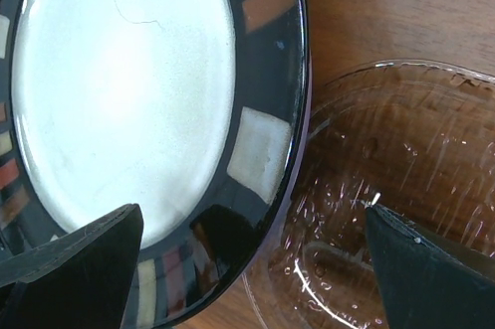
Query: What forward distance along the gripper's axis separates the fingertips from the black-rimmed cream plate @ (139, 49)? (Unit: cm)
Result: Roughly 7.0 centimetres.
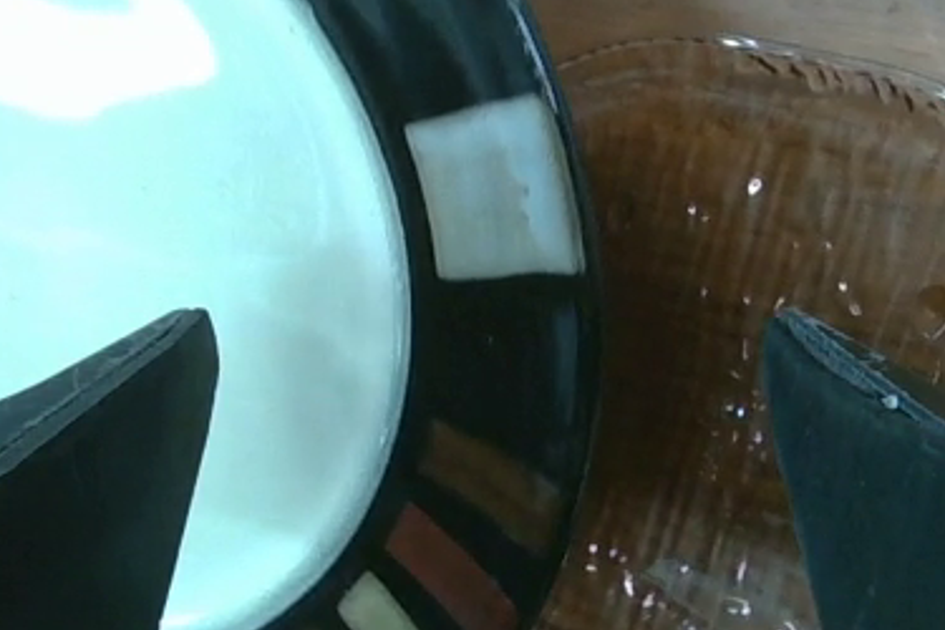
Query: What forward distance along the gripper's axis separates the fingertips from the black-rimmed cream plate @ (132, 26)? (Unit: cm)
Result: Roughly 5.2 centimetres.
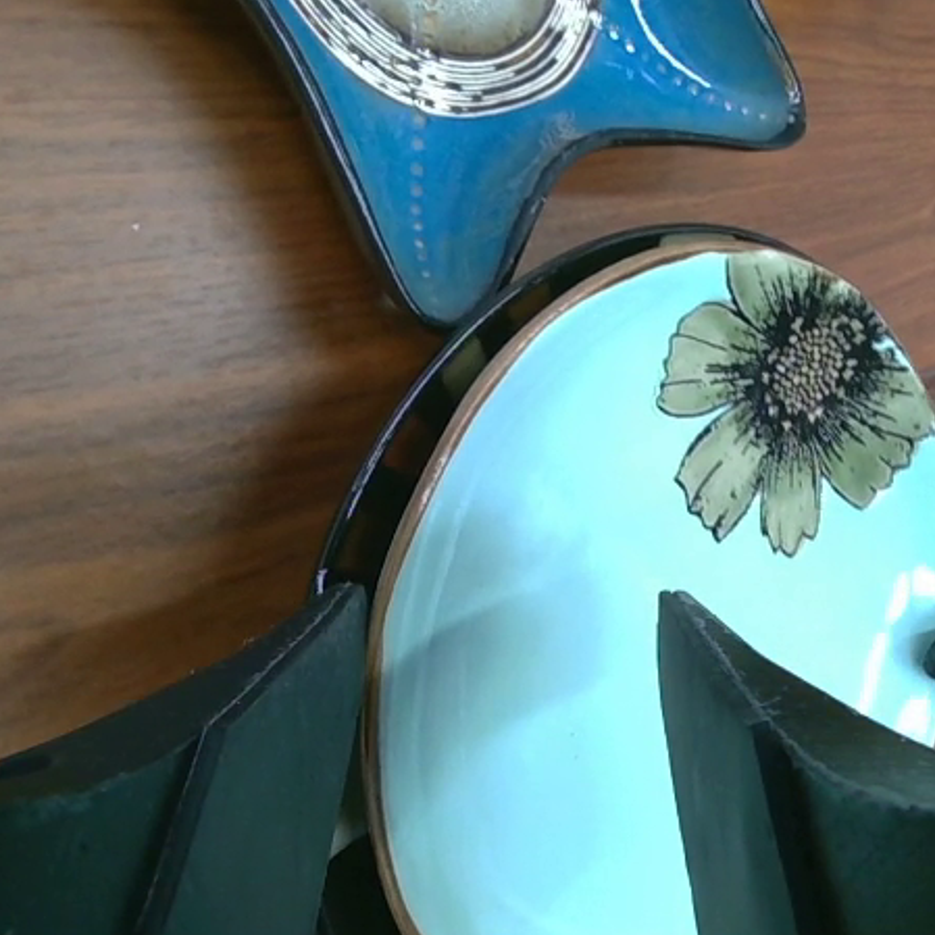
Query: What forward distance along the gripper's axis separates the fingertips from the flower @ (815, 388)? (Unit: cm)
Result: Roughly 8.3 centimetres.
